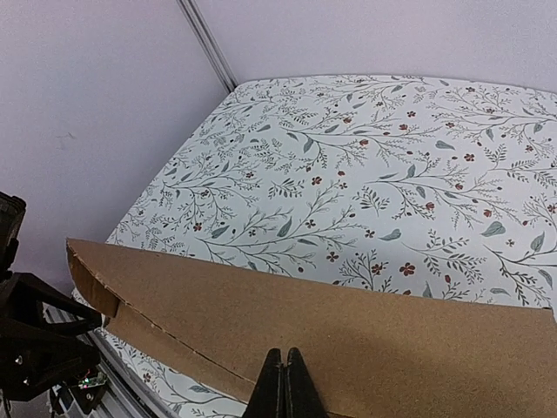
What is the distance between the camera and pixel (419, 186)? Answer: About 14.6in from the camera.
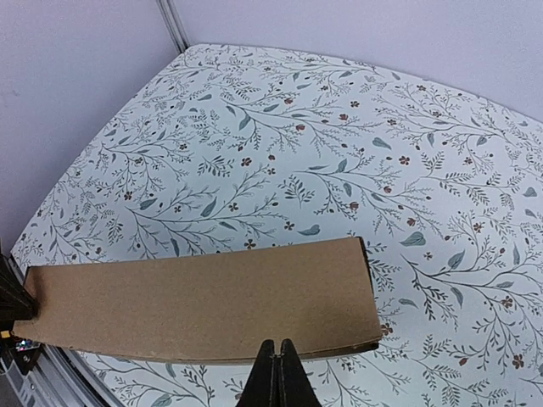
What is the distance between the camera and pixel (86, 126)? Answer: About 22.9in from the camera.
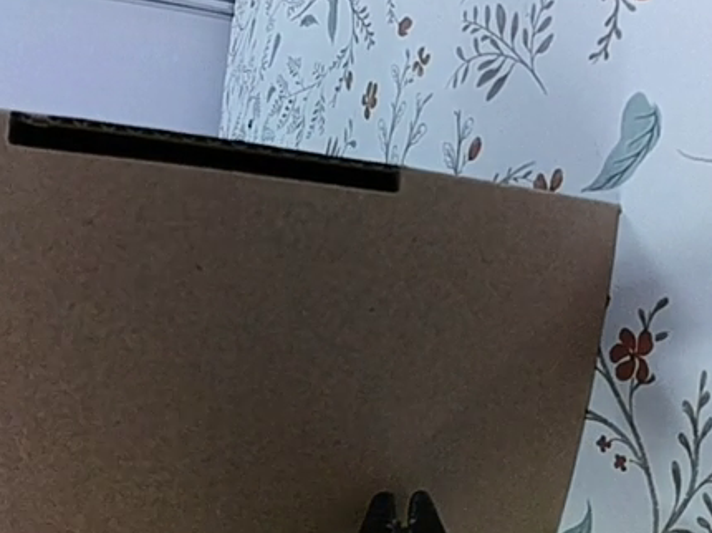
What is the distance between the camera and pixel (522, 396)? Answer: About 4.4in from the camera.
